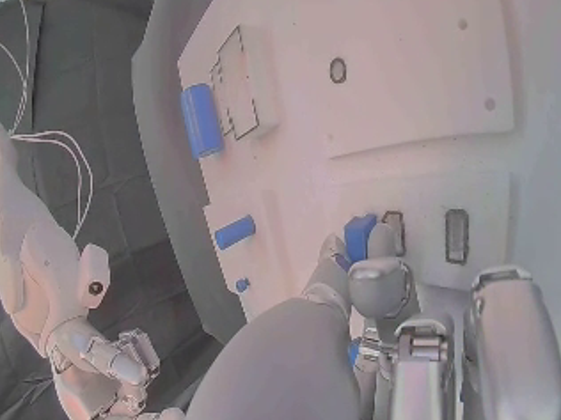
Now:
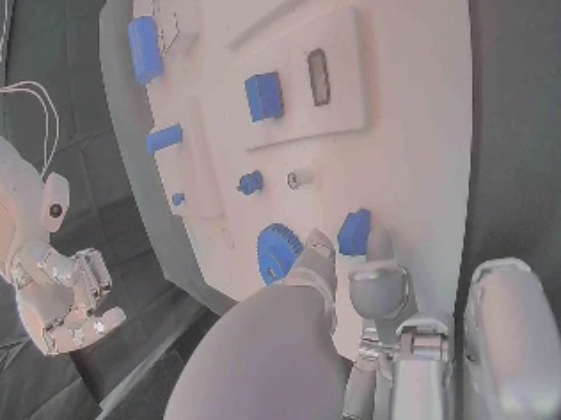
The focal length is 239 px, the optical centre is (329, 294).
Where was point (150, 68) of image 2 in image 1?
[208, 145]
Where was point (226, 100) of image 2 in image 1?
[318, 211]
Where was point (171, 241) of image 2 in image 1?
[218, 305]
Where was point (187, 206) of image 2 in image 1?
[252, 294]
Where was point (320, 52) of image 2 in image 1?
[463, 213]
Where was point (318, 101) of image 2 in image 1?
[451, 259]
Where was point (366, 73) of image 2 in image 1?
[507, 247]
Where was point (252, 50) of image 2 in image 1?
[362, 171]
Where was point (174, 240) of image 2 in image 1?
[223, 306]
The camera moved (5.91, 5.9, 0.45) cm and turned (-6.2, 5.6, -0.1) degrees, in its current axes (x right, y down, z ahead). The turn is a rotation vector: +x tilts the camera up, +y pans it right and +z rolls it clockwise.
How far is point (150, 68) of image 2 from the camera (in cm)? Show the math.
Match in image 1: (208, 145)
Lens distortion: too large to triangulate
Estimated depth ≈ 17.8 cm
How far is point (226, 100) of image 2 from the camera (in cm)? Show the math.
Match in image 1: (318, 211)
Lens distortion: too large to triangulate
Estimated depth ≈ 16.0 cm
